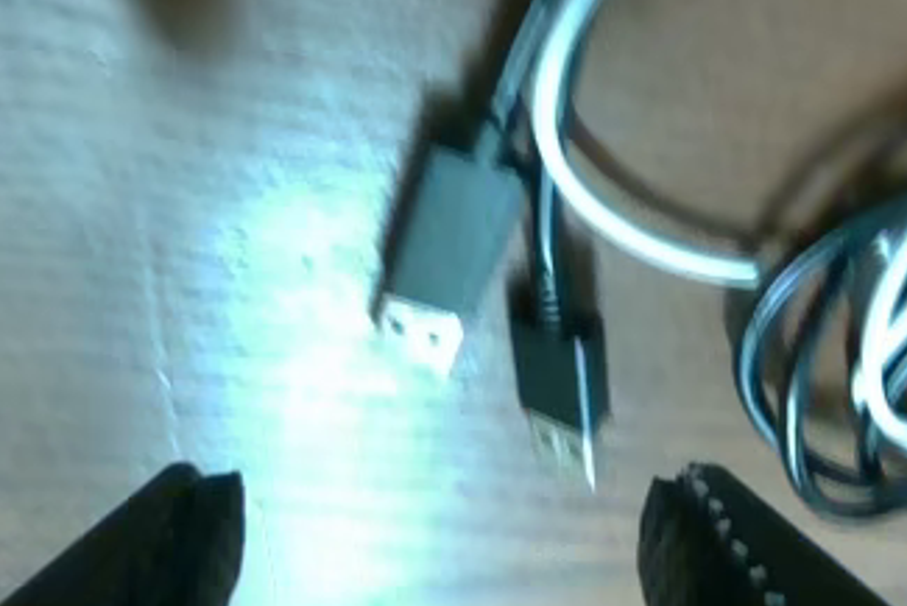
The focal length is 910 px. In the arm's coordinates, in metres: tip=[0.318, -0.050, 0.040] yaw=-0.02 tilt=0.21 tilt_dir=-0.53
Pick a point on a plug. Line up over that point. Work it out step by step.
Plug: pixel (461, 205)
Going straight down, the gripper lands at: (382, 240)
Error right in the image: about 0.012 m
Error up in the image: about 0.008 m
Image right, in the arm's axes = (cos(yaw), sin(yaw)) = (cos(-0.02), sin(-0.02)) = (1.000, -0.020)
Image up, in the arm's axes = (-sin(yaw), cos(yaw)) = (0.020, 1.000)
Move = error right * image right + error up * image up = 0.012 * (1.000, -0.020) + 0.008 * (0.020, 1.000) = (0.012, 0.008) m
Target = tip + move = (0.318, -0.050) + (0.012, 0.008) = (0.330, -0.042) m
Length of the move = sqrt(0.012^2 + 0.008^2) = 0.014 m
Lined up to begin with (within 0.02 m)? 0.014 < 0.02, so yes
